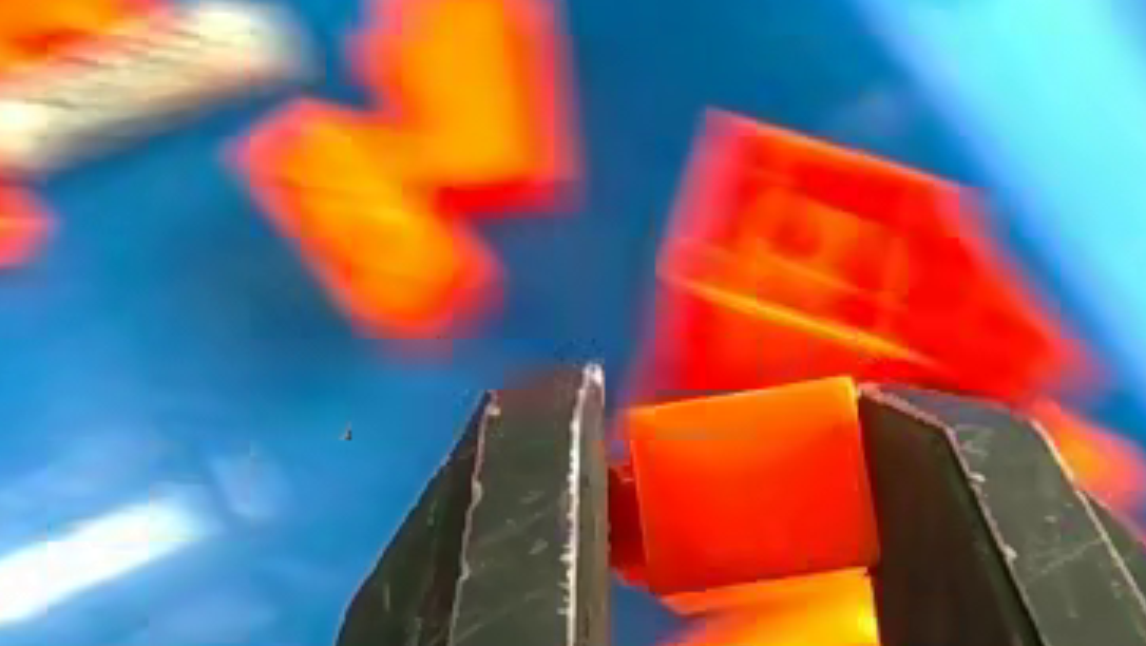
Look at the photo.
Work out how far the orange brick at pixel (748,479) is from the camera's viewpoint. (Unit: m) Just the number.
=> 0.105
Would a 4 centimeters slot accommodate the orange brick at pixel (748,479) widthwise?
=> Yes.
